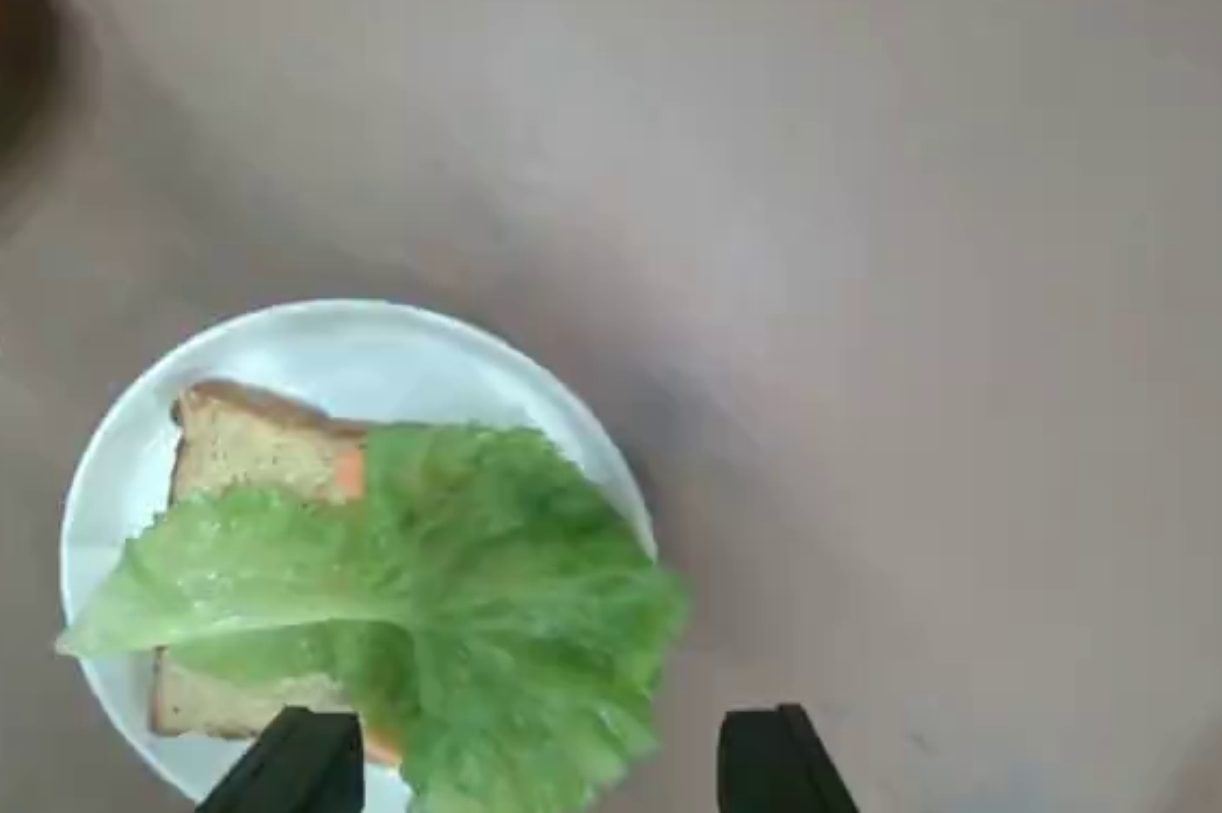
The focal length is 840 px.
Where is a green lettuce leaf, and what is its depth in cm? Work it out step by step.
Location: (444, 606)
Opposite edges: (204, 491), (651, 727)
Span in pixels = √((651 - 204)² + (727 - 491)²) = 505 px
Actual span ≈ 14.8 cm
Depth = focal length · actual span / span in pixels = 840 · 14.8 / 505 = 24.6 cm
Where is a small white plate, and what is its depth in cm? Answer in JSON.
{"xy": [336, 331], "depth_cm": 24.7}
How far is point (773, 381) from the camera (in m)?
0.268
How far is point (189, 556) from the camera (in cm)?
22.8
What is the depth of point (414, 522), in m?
0.237
